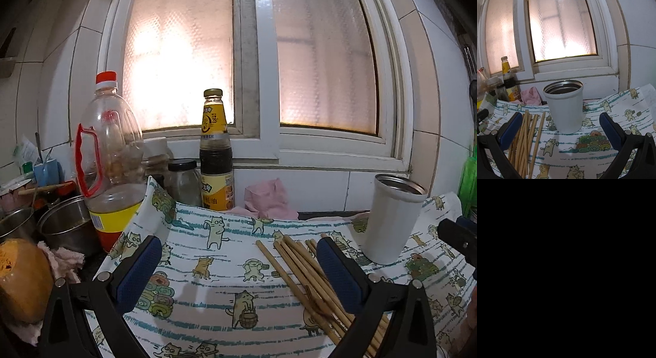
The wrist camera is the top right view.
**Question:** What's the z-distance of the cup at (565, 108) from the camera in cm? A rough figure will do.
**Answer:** Approx. 17 centimetres

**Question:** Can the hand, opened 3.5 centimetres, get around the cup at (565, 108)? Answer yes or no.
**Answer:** No

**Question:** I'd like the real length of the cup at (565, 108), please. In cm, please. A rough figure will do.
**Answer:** Approx. 14 centimetres

